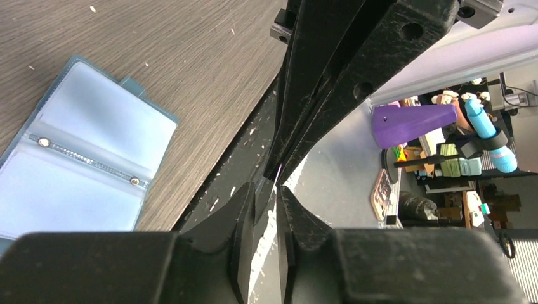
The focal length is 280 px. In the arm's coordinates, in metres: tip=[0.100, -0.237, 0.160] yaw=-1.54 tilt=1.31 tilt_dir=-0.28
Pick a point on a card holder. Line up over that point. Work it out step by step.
Card holder: pixel (81, 159)
Going straight down, the gripper lands at: (140, 205)
Offset right in the image ≈ -0.050 m
Offset up in the image ≈ 0.031 m
Image right, in the arm's axes = (cos(yaw), sin(yaw)) = (cos(-1.54), sin(-1.54)) = (0.031, -1.000)
Image up, in the arm's axes = (-sin(yaw), cos(yaw)) = (1.000, 0.031)
Move = offset right · image right + offset up · image up = -0.050 · (0.031, -1.000) + 0.031 · (1.000, 0.031) = (0.029, 0.051) m
Target = tip + move = (0.100, -0.237) + (0.029, 0.051) = (0.129, -0.186) m
Length of the move = √(0.029² + 0.051²) = 0.059 m
Lined up before moving (within 0.02 m)? 0.059 ≥ 0.02, so no
